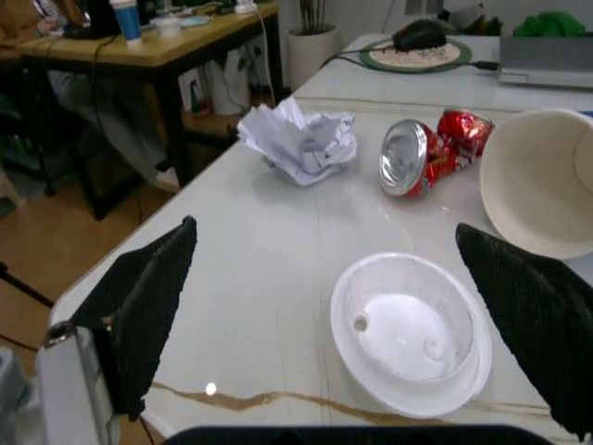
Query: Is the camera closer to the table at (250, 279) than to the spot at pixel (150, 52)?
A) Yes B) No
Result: A
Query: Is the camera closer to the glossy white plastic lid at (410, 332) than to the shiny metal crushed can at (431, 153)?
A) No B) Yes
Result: B
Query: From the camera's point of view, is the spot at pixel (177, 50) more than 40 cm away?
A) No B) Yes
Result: B
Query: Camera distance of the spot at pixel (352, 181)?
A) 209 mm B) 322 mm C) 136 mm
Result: B
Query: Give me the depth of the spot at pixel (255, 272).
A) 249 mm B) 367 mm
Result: A
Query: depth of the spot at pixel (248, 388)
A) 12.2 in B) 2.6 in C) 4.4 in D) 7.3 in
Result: D
